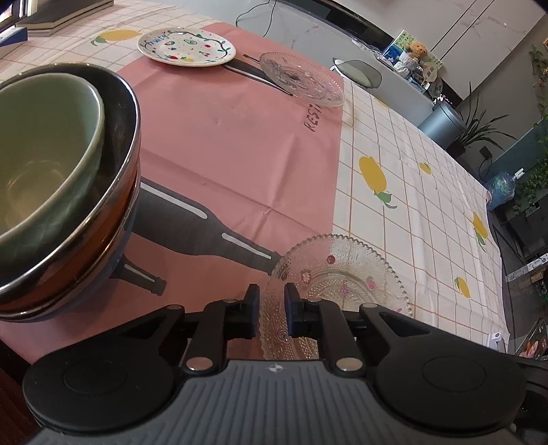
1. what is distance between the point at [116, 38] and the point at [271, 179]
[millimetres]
About 343 mm.
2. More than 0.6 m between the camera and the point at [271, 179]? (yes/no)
No.
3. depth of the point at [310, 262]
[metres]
About 0.188 m.
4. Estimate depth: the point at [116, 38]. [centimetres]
About 25.1 cm.
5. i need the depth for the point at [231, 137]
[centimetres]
About 23.6 cm.
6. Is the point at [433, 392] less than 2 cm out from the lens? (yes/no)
No.
